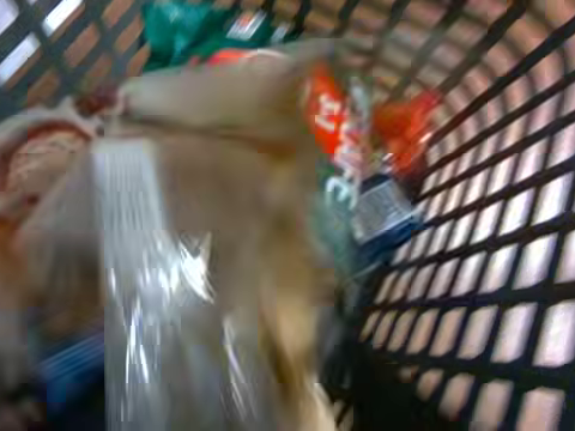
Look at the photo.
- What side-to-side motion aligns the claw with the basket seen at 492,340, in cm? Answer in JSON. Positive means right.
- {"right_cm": 10.0}
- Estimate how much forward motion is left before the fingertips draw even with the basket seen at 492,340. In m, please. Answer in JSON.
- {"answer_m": 0.053}
